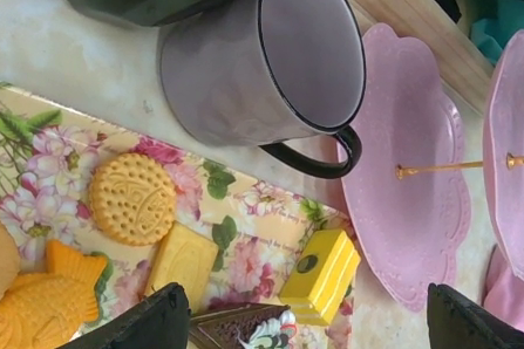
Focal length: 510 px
Quick check: is the flower-patterned tray near (0,152) on the right side of the gripper?
[A] No [B] Yes
=> A
Is 7.8 centimeters of forward travel enough to carry the fingertips beyond the point where they line up with the yellow block near (321,278)?
[A] No [B] Yes
=> A
in terms of distance from the camera, is the flower-patterned tray near (0,152) farther or closer than the yellow block near (321,278)?
[A] farther [B] closer
=> B
Toward which side of the frame must the flower-patterned tray near (0,152) be moved to get to the yellow block near (321,278)? Pick left or right.
[A] right [B] left
=> A
On screen, is the flower-patterned tray near (0,152) positioned down or up compared with the yellow block near (321,278)?
[A] up [B] down
=> A
